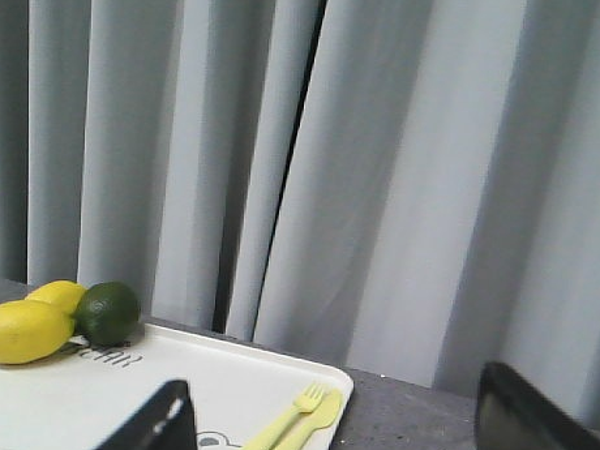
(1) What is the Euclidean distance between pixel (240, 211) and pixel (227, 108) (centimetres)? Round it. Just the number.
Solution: 13
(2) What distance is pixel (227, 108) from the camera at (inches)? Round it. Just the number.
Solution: 30
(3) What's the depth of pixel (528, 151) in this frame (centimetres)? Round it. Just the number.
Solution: 67
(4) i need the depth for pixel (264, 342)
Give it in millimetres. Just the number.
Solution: 791
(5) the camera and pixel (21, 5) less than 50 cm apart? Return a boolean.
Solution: False
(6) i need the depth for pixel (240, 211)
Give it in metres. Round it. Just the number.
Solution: 0.79
